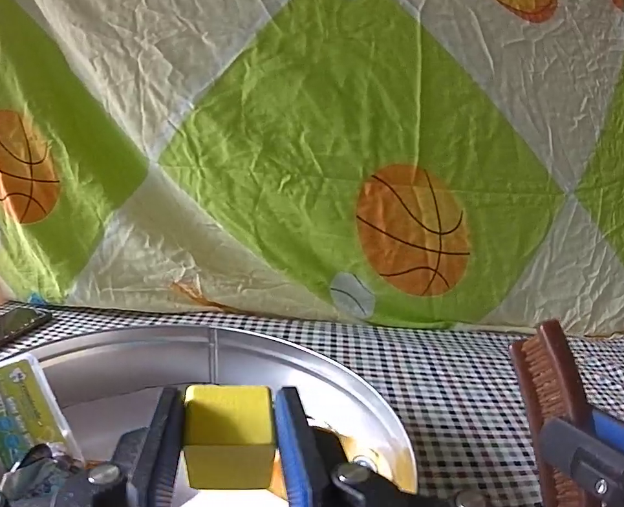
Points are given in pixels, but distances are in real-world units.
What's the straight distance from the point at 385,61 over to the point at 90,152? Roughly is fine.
37 cm
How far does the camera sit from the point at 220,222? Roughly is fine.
46 cm
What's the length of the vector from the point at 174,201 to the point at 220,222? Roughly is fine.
6 cm
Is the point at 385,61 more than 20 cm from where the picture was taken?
yep
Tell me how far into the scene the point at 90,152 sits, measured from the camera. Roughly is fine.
43 cm
